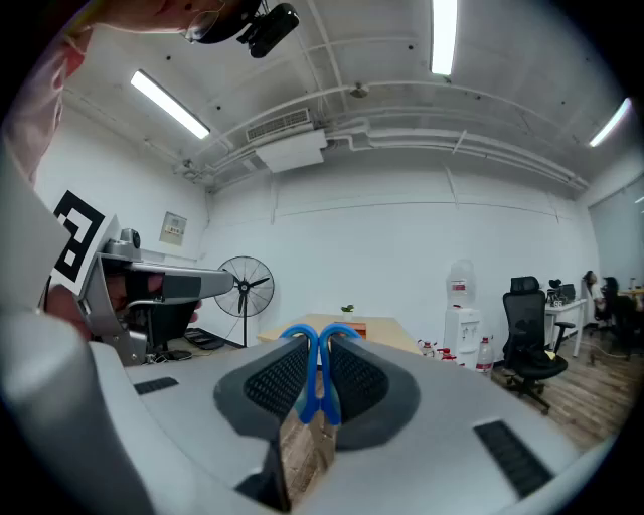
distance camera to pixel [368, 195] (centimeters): 183.4
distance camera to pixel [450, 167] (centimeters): 156.8
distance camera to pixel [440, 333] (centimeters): 131.6
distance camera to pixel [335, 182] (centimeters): 200.5
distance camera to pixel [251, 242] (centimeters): 220.3
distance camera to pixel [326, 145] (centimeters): 162.9
